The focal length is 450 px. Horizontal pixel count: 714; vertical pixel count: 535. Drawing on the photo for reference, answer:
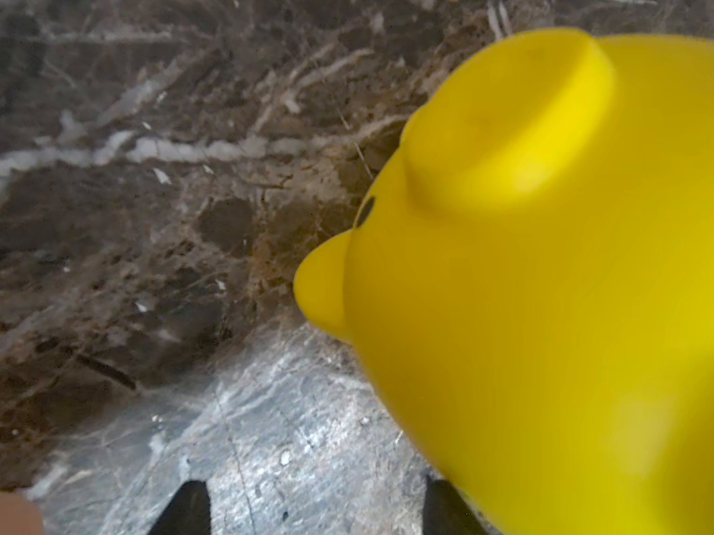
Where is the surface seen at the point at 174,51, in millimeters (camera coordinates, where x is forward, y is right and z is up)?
(116, -50, 55)

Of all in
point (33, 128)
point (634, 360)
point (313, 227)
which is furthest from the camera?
point (313, 227)

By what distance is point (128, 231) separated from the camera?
115 mm

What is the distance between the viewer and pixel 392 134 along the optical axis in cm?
15.0

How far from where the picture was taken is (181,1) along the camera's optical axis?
0.116 metres

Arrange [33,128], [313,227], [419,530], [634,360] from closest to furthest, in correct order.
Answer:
1. [634,360]
2. [33,128]
3. [313,227]
4. [419,530]

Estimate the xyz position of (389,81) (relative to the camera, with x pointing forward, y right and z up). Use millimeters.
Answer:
(148, 10, 57)

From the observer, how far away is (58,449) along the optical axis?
0.111 metres

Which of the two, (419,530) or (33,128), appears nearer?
(33,128)

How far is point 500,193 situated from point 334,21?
96mm

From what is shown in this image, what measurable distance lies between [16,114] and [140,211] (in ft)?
0.116

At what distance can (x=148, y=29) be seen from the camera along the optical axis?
0.113m

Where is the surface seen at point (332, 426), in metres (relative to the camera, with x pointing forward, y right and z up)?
(0.149, -0.009, -0.049)

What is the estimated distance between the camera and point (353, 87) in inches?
5.58

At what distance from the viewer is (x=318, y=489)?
0.148m

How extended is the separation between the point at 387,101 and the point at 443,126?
8.1 centimetres

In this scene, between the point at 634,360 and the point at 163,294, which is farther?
the point at 163,294

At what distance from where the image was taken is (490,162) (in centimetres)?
6.6

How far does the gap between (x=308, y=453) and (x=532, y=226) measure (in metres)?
0.107

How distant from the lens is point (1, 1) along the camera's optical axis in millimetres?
97

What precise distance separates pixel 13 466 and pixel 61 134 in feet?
0.260
